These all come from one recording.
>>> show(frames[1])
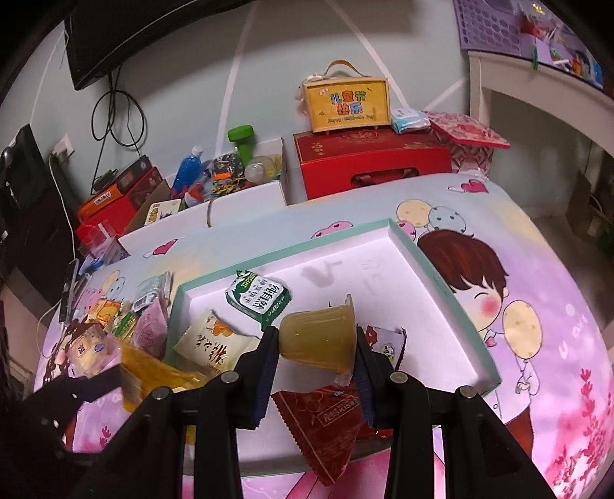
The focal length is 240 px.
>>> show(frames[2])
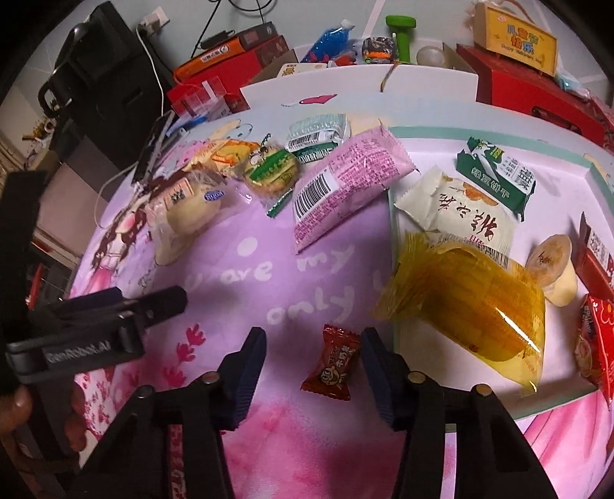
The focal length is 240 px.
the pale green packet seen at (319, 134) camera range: 20 cm
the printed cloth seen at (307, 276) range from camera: 17 cm
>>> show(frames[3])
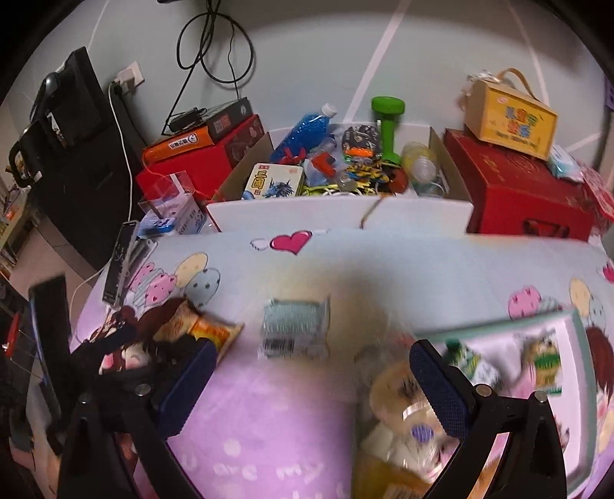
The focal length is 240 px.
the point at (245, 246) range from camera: 33 cm
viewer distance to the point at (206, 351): 9 cm
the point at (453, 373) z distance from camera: 7 cm
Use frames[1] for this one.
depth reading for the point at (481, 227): 27 cm
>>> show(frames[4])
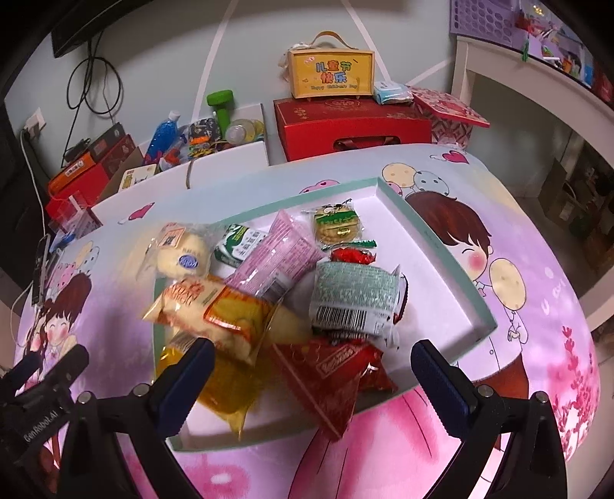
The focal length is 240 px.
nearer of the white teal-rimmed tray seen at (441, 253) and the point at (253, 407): the point at (253, 407)
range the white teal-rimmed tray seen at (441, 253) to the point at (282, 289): 16 cm
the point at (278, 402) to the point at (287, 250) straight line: 13 cm
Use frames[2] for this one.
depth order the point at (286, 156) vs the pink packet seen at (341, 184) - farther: the point at (286, 156)
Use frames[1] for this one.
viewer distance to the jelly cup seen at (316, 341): 10 cm
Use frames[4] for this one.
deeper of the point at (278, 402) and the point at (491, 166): the point at (491, 166)
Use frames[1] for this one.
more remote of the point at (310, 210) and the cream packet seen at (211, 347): the point at (310, 210)
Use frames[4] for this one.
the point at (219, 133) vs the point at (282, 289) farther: the point at (219, 133)
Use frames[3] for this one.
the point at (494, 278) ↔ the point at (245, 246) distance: 34 cm
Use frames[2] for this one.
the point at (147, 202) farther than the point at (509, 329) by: 21 cm
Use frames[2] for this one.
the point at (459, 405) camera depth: 6 cm
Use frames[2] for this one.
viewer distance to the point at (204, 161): 23 cm
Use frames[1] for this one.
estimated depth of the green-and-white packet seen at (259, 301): 24 cm
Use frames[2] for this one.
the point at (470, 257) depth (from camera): 9 cm
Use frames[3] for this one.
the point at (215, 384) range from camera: 22 cm
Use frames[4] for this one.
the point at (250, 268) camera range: 19 cm
